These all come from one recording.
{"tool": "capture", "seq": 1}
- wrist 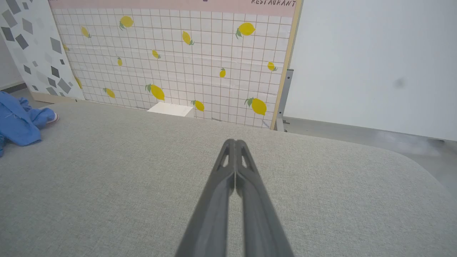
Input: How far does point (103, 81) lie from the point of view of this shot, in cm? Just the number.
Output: 105.2
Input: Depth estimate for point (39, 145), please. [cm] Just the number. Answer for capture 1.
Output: 33.8
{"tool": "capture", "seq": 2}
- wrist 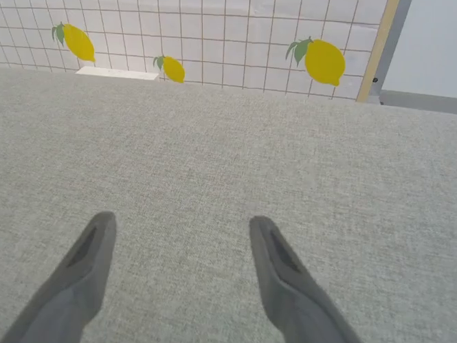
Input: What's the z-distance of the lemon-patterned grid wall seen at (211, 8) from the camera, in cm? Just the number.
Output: 71.8
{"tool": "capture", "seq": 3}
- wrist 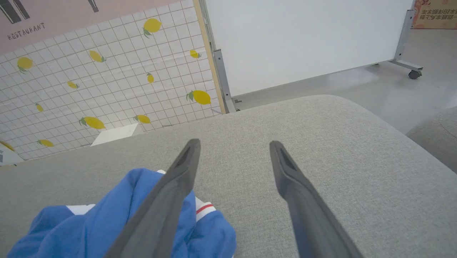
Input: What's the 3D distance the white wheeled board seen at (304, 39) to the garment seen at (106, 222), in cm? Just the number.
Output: 113.3
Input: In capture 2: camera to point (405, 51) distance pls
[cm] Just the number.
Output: 87.1
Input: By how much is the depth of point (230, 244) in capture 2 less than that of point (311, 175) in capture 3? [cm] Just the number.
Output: 10.1
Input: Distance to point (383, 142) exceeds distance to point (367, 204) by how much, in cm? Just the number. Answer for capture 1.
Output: 80.3
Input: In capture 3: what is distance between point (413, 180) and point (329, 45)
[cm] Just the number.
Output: 102.1
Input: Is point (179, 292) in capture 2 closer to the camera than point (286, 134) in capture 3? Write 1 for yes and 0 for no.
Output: 1
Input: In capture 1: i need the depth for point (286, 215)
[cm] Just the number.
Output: 24.8
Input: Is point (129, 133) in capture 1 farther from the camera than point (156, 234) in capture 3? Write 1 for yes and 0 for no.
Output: 1
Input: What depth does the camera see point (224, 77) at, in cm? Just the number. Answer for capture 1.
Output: 88.5
